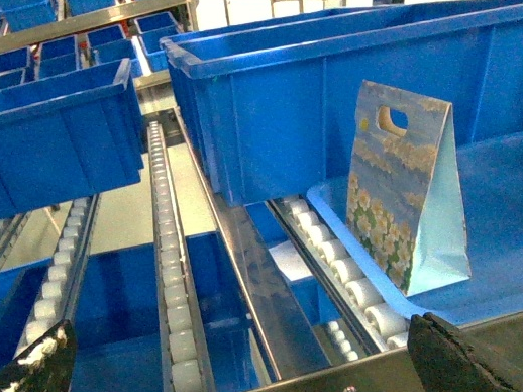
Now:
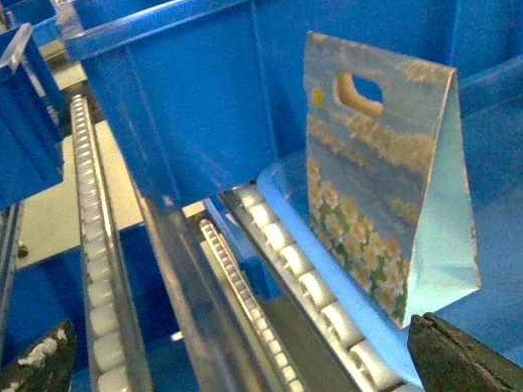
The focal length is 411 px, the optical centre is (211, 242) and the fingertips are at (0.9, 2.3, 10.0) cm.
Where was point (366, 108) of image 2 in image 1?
[396, 130]
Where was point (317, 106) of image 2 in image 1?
[363, 131]
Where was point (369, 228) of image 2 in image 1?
[389, 221]
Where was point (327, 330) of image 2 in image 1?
[349, 298]
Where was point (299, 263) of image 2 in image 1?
[333, 253]
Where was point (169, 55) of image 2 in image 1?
[258, 87]
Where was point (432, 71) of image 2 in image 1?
[438, 104]
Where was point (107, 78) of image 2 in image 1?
[211, 97]
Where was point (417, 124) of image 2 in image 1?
[427, 138]
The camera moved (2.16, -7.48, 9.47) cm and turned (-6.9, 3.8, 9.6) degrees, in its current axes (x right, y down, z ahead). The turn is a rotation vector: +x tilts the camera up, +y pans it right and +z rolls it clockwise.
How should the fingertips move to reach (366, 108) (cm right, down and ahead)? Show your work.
In image 1: (396, 130)
Lens distortion: small
Corrected for the turn = (396, 130) rotated by (6.9, -3.8, -9.6) degrees = (346, 51)
Parallax in y = 51 − 108 = -57 px
Pixels from centre = 51 − 242 = -191 px
Depth = (focal length × move down − pixels from centre × move ahead) / parallax = (411 × (-7.48) − (-191) × 9.47) / (-57) = (-3074.28 − (-1808.77)) / (-57) = -1265.51 / (-57) = 22.2 cm
Right of the camera = (x − centre x) × depth / focal length = (366 − 211) × 22.2 / 411 = 8.4 cm
Down from the camera = (y − centre y) × depth / focal length = (108 − 242) × 22.2 / 411 = -7.2 cm
From the fingertips = (right, down, depth) − fingertips = (8.4, -7.2, 22.2) − (0.9, 2.3, 10.0) = (7.5, -9.5, 12.2) cm
Is that point where the fingertips would close? no
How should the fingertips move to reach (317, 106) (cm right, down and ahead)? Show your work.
In image 1: (363, 131)
Lens distortion: small
Corrected for the turn = (363, 131) rotated by (6.9, -3.8, -9.6) degrees = (314, 56)
Parallax in y = 56 − 106 = -50 px
Pixels from centre = 56 − 242 = -186 px
Depth = (focal length × move down − pixels from centre × move ahead) / parallax = (411 × (-7.48) − (-186) × 9.47) / (-50) = (-3074.28 − (-1761.42)) / (-50) = -1312.86 / (-50) = 26.3 cm
Right of the camera = (x − centre x) × depth / focal length = (317 − 211) × 26.3 / 411 = 6.8 cm
Down from the camera = (y − centre y) × depth / focal length = (106 − 242) × 26.3 / 411 = -8.7 cm
From the fingertips = (right, down, depth) − fingertips = (6.8, -8.7, 26.3) − (0.9, 2.3, 10.0) = (5.9, -11.0, 16.3) cm
Is that point where the fingertips would close? no
